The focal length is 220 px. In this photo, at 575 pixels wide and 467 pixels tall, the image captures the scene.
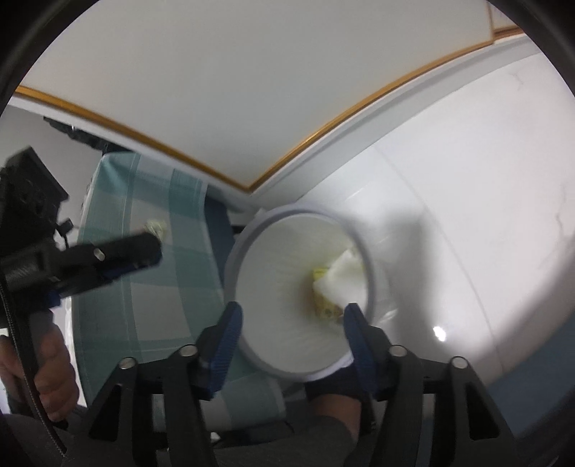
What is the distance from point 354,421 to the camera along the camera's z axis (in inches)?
10.62

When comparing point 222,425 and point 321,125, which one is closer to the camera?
point 222,425

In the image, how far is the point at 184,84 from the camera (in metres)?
0.21

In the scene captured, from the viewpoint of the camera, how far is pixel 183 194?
15.04 inches

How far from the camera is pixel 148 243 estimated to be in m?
0.11

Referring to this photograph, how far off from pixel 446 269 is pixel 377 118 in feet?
1.07

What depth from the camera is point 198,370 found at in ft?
0.22

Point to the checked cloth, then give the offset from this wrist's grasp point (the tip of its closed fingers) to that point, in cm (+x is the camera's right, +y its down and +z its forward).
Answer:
[169,280], offset (-17.3, 0.8, 14.5)

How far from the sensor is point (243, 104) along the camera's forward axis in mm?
277

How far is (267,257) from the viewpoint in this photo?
12.87 inches

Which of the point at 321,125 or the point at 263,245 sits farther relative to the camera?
the point at 321,125

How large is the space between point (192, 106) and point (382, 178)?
0.38 metres

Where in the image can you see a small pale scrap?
(156, 227)

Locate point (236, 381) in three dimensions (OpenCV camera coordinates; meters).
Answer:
(-0.068, 0.160, 0.229)

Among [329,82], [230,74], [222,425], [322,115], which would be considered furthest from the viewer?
[322,115]

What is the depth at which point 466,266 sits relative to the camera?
0.31 metres

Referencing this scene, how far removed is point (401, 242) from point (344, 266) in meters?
0.12

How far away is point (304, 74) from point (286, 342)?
40.8cm

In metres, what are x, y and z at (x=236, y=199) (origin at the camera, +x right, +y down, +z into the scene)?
(-0.135, -0.118, 0.514)

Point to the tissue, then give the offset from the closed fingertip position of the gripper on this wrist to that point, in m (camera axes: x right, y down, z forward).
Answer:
(341,277), offset (0.090, 0.015, 0.271)
